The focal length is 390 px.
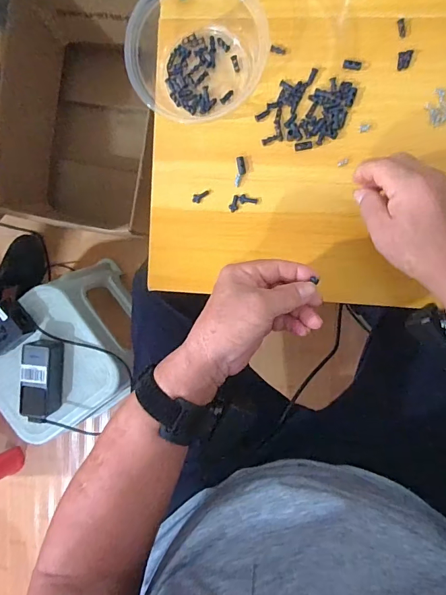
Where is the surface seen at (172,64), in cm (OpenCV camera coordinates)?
(-5.5, -25.2, 42.4)

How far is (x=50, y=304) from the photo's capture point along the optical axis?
73.7 cm

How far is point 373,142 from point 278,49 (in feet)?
0.459

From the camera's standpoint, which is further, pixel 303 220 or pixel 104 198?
pixel 104 198

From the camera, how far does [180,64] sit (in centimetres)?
42.3

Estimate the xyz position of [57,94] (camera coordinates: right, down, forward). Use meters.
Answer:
(-0.376, -0.460, 0.889)

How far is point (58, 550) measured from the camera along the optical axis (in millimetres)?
311

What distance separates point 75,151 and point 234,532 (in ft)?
3.015

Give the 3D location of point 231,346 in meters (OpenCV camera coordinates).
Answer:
(0.007, 0.041, 0.329)

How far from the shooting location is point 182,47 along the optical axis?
42.0cm

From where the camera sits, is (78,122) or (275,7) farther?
(78,122)

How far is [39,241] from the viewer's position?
3.290 ft

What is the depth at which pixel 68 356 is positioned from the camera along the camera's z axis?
2.462ft

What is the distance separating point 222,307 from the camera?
33.3 centimetres

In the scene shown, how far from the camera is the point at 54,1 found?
0.804 metres

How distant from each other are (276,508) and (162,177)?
0.350 metres

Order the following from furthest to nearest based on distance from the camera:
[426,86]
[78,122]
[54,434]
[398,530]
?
[78,122]
[54,434]
[426,86]
[398,530]

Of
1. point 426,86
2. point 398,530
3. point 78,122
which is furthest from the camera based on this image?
point 78,122

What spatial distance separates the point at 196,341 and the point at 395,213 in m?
0.201

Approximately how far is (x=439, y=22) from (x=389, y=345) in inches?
13.81

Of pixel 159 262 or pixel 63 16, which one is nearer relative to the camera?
pixel 159 262

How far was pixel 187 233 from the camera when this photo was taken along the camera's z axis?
446 mm

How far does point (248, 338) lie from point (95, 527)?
7.50 inches
